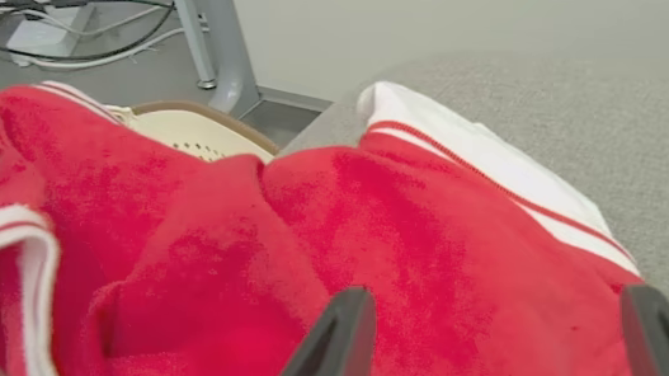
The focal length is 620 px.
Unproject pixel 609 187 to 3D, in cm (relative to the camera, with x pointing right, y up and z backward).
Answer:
(11.1, 0.2, -23.9)

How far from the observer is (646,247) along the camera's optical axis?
0.678ft

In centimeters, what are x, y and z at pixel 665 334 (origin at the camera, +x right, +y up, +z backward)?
(4.8, -2.1, -8.2)

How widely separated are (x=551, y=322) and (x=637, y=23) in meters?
0.576

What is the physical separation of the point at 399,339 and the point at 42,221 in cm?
7.5

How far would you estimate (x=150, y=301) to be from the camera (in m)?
0.140

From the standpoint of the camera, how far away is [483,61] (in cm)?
36.8

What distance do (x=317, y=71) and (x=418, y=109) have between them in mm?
692

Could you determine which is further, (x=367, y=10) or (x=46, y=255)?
(x=367, y=10)

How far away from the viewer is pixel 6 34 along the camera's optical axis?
1334 mm

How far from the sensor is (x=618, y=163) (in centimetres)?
25.2

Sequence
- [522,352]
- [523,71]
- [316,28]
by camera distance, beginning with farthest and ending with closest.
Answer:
[316,28] > [523,71] > [522,352]

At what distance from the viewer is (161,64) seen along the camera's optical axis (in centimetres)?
124.8

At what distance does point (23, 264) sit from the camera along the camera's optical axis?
137mm

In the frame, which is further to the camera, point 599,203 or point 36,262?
point 599,203

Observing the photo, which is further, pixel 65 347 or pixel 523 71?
pixel 523 71

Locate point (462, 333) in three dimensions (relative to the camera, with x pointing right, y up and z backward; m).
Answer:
(0.027, -0.031, -0.130)

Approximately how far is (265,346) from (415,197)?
5.1cm

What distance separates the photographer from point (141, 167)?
0.170 metres

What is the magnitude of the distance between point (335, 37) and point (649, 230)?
65.9 centimetres

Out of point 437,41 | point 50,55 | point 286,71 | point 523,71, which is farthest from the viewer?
point 50,55

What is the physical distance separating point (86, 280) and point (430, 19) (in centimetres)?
65.1

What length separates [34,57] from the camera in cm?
126.0
